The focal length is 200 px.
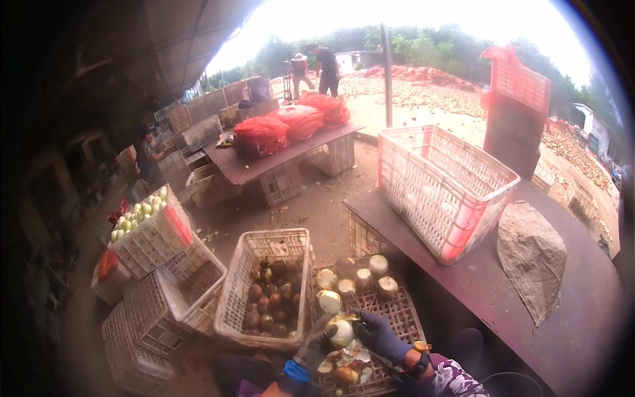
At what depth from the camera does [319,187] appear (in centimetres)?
128.8

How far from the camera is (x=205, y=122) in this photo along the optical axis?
1591mm

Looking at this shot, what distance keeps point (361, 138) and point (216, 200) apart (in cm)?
123.3

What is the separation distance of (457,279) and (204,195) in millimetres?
1597

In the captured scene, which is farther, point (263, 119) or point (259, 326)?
point (263, 119)

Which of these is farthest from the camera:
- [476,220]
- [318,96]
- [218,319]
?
[318,96]

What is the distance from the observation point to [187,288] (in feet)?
3.17

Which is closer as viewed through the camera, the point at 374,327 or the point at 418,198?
the point at 374,327

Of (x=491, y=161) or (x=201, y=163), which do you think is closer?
(x=491, y=161)

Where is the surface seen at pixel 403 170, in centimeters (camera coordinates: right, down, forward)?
(23.8, -14.8, 58.5)

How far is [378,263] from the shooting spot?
60.5 cm

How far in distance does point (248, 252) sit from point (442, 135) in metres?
0.94

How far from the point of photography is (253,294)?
81.3 cm

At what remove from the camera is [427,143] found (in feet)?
2.29

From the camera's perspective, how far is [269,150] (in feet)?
3.70

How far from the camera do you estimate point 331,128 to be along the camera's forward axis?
123.5cm

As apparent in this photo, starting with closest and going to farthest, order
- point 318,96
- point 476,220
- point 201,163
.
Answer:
point 476,220
point 318,96
point 201,163

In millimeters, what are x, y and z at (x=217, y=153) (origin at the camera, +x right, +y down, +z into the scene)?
(-843, -505, 1366)

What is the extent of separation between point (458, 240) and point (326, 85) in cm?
225.5

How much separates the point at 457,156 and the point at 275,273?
87.4cm

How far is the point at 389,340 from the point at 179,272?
47.60 inches

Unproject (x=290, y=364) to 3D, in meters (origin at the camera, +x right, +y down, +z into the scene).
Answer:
(-0.072, 0.290, 0.324)

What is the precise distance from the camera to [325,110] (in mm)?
1211
